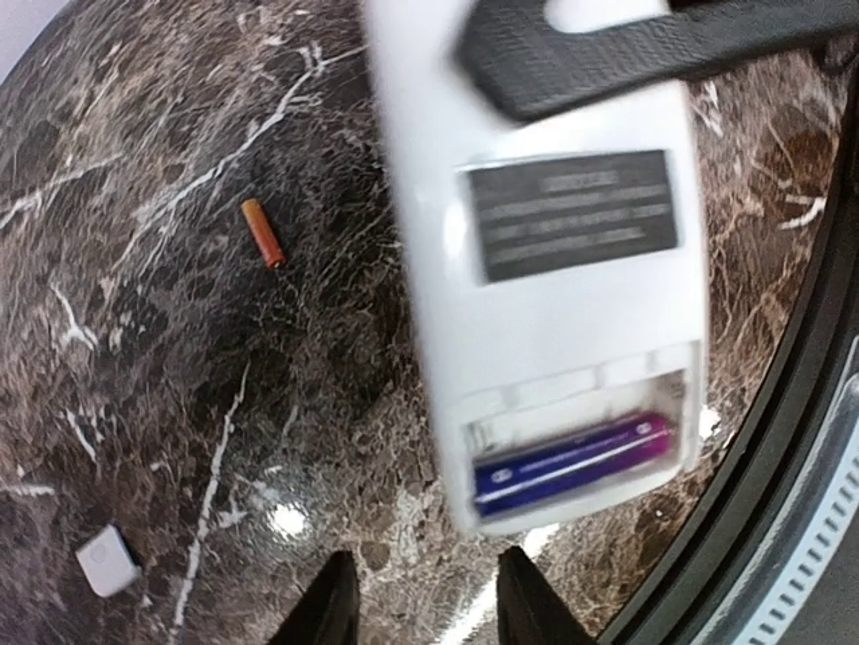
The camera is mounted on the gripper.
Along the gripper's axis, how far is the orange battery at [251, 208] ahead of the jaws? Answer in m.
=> 0.178 m
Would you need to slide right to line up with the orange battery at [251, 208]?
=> No
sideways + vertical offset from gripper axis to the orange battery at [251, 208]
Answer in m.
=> 0.095 m left and 0.049 m up
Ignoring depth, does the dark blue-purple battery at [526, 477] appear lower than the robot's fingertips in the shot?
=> No
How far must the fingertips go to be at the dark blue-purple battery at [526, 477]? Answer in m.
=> 0.035 m
